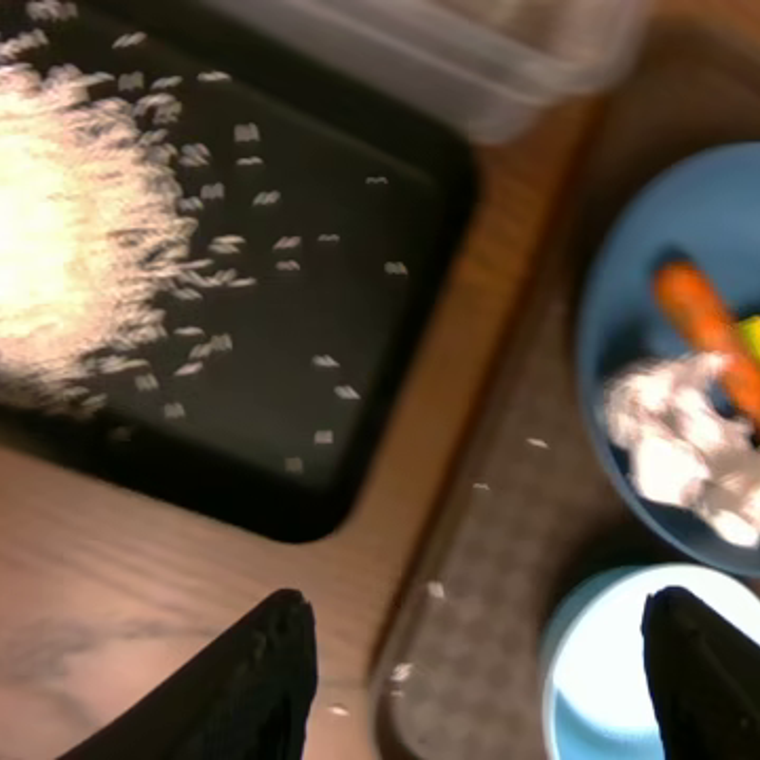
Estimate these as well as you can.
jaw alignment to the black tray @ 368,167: 1.9 inches to the left / 0.8 inches up
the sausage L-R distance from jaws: 4.2 inches to the right
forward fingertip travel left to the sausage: 9.5 inches
